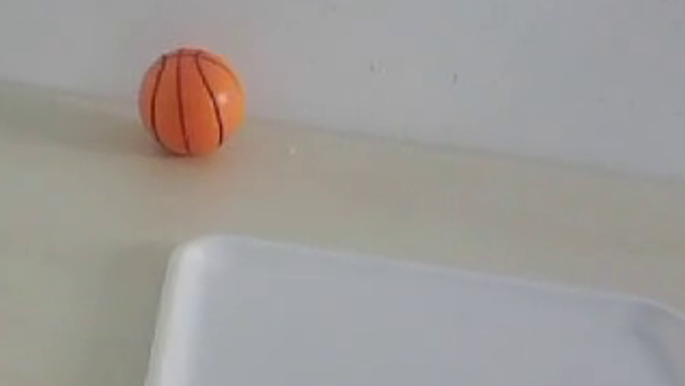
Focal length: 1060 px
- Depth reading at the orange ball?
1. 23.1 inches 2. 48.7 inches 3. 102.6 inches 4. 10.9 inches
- 1.
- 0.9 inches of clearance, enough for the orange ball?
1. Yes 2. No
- 2.
